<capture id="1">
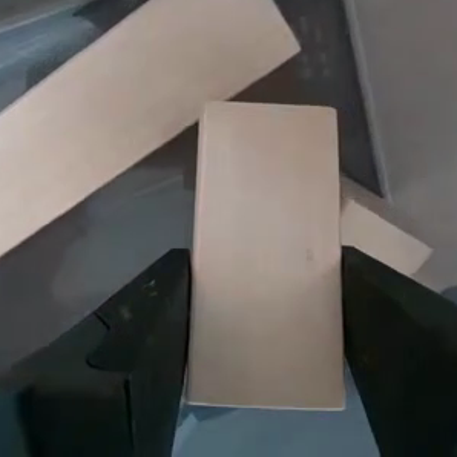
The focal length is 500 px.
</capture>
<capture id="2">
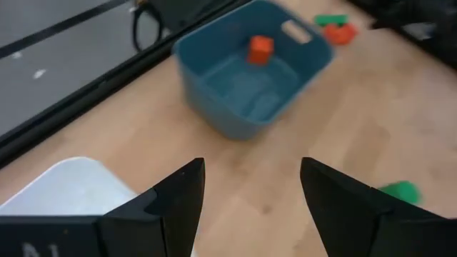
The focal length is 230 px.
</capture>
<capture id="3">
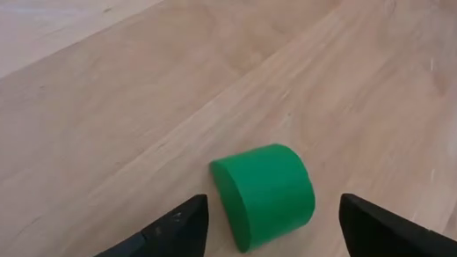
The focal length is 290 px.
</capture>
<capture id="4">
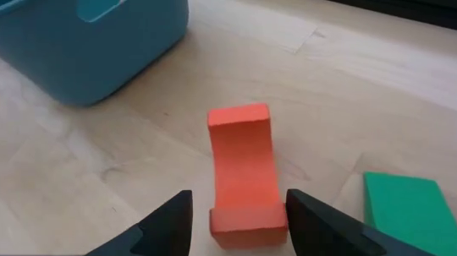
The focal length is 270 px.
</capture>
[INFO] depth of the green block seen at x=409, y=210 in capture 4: 10.9 cm.
